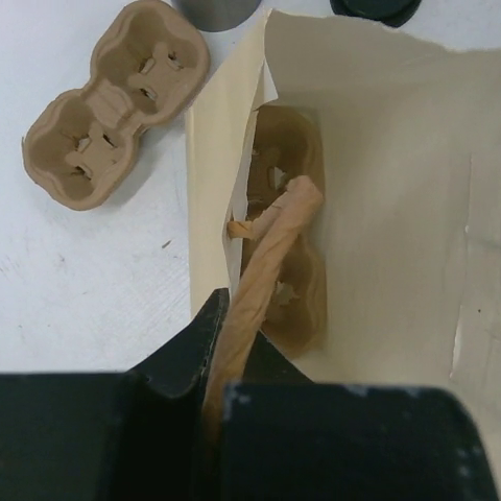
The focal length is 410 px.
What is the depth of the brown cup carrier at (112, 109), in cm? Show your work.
Physical size ≈ 21.2 cm
Edges: (47, 191), (184, 20)
Apparent size = √((184 − 47)² + (191 − 20)²) = 219 px
Distance from the camera = focal length × physical size ÷ apparent size = 410 × 21.2 ÷ 219 = 39.7 cm
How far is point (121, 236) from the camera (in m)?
0.452
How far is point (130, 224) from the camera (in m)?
0.450
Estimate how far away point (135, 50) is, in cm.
41.0
